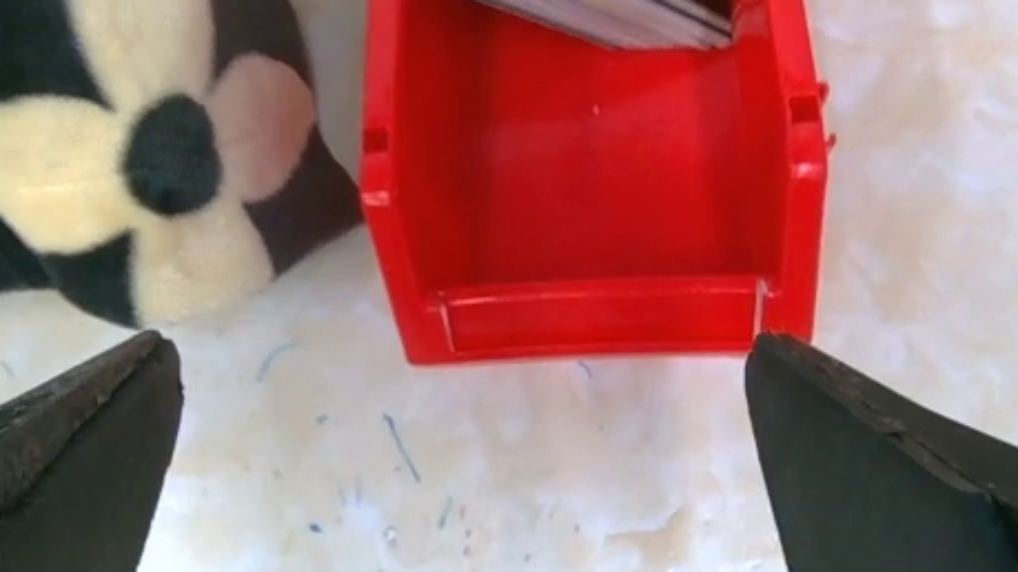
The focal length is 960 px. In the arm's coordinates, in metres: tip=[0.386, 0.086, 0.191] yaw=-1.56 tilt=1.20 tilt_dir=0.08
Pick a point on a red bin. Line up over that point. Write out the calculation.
Red bin: pixel (593, 178)
Spot straight below the gripper: (577, 449)
Offset right in the image ≈ 0.009 m
Offset up in the image ≈ 0.090 m
Image right, in the arm's axes = (cos(yaw), sin(yaw)) = (cos(-1.56), sin(-1.56)) = (0.011, -1.000)
Image up, in the arm's axes = (-sin(yaw), cos(yaw)) = (1.000, 0.011)
Move = offset right · image right + offset up · image up = 0.009 · (0.011, -1.000) + 0.090 · (1.000, 0.011) = (0.090, -0.008) m
Goal = tip + move = (0.386, 0.086) + (0.090, -0.008) = (0.476, 0.078) m
Length of the move = √(0.090² + (-0.008)²) = 0.090 m
Already lined up (within 0.02 m)? 0.090 ≥ 0.02, so no
